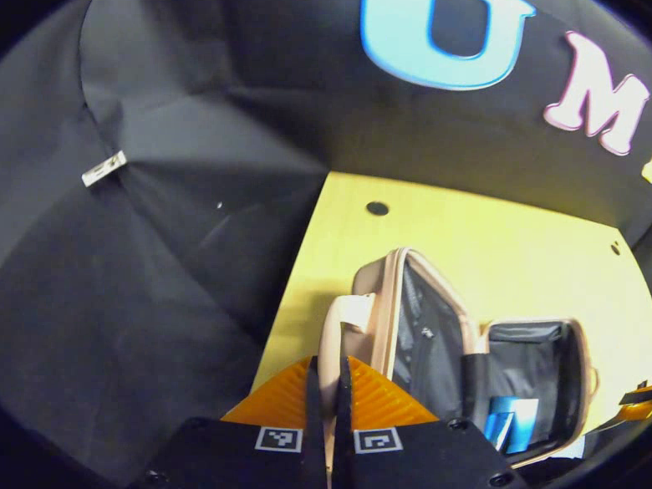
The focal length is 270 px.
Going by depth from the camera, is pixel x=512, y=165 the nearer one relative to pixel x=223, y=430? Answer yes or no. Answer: no
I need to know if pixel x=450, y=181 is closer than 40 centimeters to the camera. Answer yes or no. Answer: no
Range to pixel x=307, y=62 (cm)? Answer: approx. 37.0 centimeters
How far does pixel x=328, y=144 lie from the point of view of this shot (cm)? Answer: approx. 56.3 centimeters
